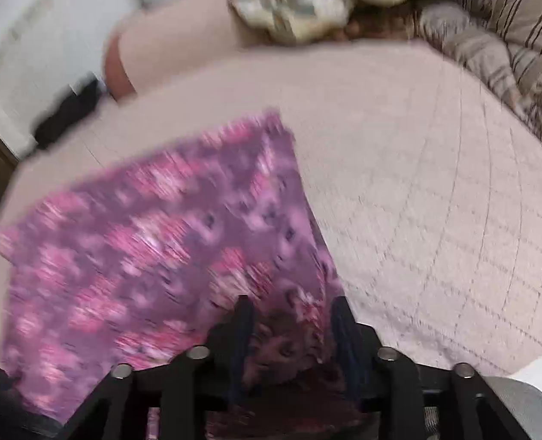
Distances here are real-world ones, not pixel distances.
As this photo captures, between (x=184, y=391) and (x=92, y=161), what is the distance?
1.332 ft

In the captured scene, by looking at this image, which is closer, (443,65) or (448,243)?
(448,243)

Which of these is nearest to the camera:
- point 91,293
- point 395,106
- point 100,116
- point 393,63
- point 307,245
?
point 307,245

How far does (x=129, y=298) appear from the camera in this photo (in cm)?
16.3

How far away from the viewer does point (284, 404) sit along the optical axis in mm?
117

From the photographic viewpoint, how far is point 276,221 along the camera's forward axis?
0.510 ft

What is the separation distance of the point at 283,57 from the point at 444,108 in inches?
10.80

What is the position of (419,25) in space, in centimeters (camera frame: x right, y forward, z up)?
(29.8, 37.0, 41.6)

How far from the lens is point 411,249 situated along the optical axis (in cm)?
14.9

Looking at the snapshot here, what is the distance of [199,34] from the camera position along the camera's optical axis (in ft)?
1.663

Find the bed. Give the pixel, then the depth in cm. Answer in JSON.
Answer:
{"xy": [446, 195], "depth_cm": 16.2}

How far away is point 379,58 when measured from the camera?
0.312 metres

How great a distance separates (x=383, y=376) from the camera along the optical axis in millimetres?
64

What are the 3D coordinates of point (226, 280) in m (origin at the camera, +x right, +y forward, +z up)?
(-0.026, 0.148, -0.035)

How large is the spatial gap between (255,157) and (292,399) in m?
0.168

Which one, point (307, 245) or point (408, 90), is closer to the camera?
point (307, 245)

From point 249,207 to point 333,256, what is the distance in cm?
6.2

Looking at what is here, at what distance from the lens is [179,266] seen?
0.168 meters
